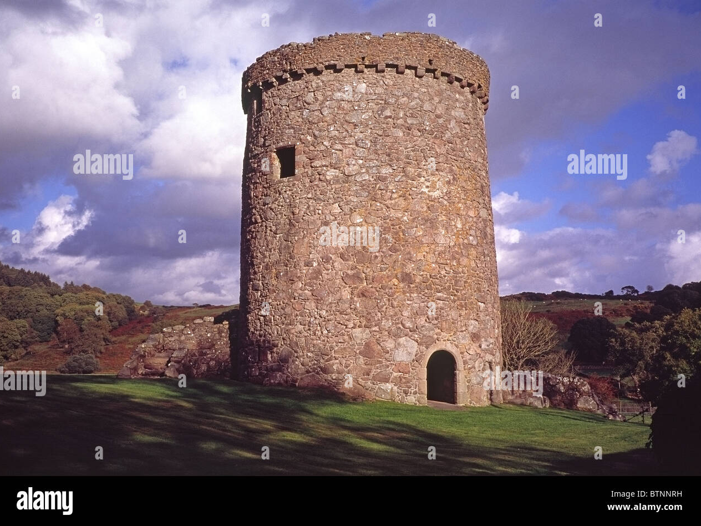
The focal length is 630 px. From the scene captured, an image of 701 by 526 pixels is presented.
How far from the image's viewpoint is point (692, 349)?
24.1 metres

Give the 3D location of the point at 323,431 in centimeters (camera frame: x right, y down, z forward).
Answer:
(-44, 272, 1017)

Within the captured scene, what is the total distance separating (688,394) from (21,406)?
9037 mm

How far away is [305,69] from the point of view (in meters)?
15.4

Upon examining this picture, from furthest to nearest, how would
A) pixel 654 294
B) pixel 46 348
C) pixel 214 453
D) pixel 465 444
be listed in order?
pixel 654 294 > pixel 46 348 > pixel 465 444 > pixel 214 453

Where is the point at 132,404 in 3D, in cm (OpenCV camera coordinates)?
(-367, 237, 1060)

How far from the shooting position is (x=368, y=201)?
578 inches

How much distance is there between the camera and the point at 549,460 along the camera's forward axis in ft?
28.7

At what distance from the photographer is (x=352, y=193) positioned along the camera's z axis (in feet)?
48.3

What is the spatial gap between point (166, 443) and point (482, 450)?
4572mm

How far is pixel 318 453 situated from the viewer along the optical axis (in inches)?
330

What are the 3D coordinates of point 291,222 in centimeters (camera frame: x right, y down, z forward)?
(-141, -97, 1518)

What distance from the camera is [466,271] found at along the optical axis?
1533 cm

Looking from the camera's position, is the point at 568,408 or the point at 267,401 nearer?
the point at 267,401

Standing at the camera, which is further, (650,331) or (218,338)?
(650,331)

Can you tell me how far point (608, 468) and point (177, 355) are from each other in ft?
37.6

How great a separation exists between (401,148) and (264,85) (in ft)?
13.5

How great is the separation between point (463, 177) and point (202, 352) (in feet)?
26.9

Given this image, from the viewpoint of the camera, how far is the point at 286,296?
15.1 metres

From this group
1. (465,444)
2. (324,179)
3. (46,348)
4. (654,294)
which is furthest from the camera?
(654,294)

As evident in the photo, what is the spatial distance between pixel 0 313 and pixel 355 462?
29.3 meters

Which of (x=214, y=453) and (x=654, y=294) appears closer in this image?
(x=214, y=453)

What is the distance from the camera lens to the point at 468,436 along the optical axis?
1078cm
